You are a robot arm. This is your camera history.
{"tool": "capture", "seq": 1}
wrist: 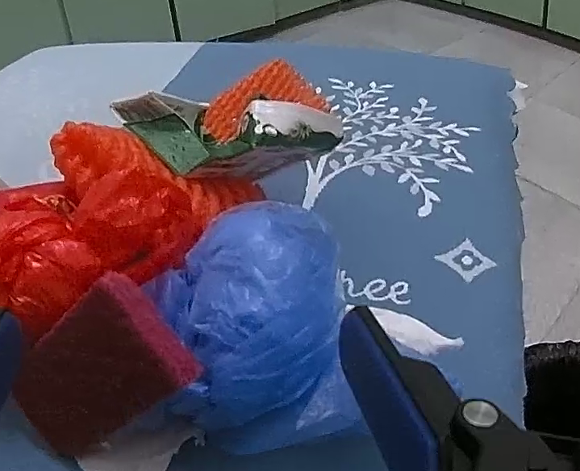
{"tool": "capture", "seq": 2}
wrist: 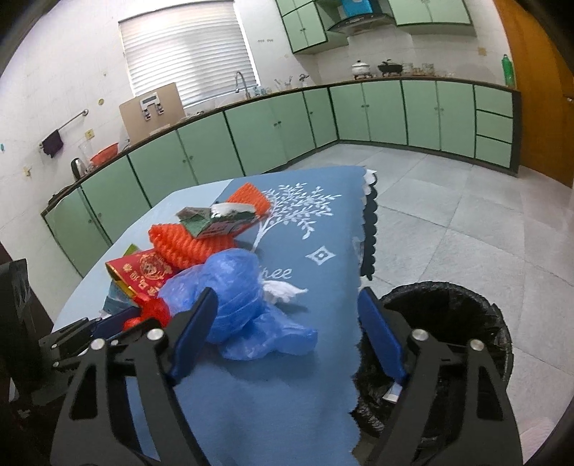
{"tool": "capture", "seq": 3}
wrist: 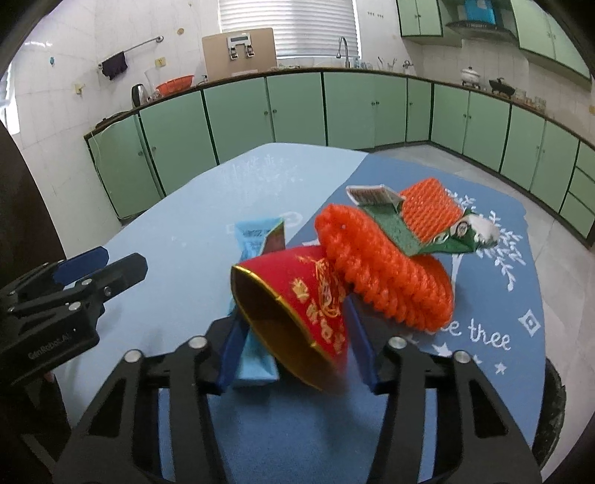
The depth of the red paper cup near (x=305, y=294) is 10.5 centimetres.
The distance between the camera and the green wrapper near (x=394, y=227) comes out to 16.1 centimetres.
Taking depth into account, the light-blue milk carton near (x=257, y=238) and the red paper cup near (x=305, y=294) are 6.9 centimetres apart.
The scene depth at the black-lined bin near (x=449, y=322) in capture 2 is 36.4 centimetres.
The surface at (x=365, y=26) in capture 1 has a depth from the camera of 208.7 centimetres.
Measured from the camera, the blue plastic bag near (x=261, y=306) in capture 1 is 15.0 centimetres away.
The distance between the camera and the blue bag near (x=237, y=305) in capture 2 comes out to 14.9 centimetres.
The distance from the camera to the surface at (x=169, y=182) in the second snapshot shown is 150.2 centimetres.
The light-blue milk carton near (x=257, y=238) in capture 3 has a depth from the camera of 16.0 centimetres.
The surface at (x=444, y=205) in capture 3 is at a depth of 21.6 centimetres.
